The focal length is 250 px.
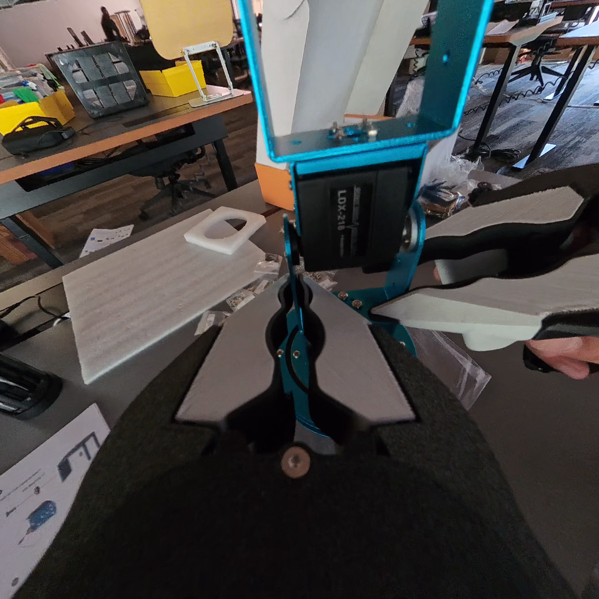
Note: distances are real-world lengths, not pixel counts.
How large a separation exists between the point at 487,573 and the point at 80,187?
132.5 centimetres

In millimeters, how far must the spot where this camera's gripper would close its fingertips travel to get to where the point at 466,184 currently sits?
522

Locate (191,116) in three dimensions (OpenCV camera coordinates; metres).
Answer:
(-0.424, -0.714, 0.983)

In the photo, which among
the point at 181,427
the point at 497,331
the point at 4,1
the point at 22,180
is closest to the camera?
the point at 181,427

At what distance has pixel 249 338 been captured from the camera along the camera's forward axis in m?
0.09

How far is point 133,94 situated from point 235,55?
4682 millimetres

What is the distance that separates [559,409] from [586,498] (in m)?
0.07

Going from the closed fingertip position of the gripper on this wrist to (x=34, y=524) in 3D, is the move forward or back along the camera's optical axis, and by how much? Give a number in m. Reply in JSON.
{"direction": "forward", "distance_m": 0.080}

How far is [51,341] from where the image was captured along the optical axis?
1.245 ft

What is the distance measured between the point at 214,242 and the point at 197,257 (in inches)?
1.66

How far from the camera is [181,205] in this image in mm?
2156

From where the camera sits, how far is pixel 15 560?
0.715ft

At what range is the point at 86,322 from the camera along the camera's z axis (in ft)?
1.28

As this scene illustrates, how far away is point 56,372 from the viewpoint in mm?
342

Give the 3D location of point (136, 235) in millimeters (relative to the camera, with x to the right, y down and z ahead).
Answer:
(-357, -141, 552)

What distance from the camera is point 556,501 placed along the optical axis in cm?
20.3

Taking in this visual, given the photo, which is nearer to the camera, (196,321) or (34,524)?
(34,524)

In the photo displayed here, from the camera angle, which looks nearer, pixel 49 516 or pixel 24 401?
pixel 49 516

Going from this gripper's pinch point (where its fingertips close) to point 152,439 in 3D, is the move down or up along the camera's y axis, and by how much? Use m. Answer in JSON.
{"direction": "down", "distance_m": 0.047}

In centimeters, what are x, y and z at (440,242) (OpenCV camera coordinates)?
(7.3, -2.9, 13.1)

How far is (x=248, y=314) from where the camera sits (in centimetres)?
10.0

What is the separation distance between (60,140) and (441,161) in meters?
1.25

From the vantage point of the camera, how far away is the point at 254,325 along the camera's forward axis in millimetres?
94

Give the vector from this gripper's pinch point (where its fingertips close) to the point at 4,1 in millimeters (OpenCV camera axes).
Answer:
(-5627, -5666, 4636)

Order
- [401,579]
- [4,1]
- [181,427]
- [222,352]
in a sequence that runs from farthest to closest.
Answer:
[4,1] > [222,352] > [181,427] > [401,579]

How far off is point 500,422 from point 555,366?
120 mm

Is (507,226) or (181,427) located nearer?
(181,427)
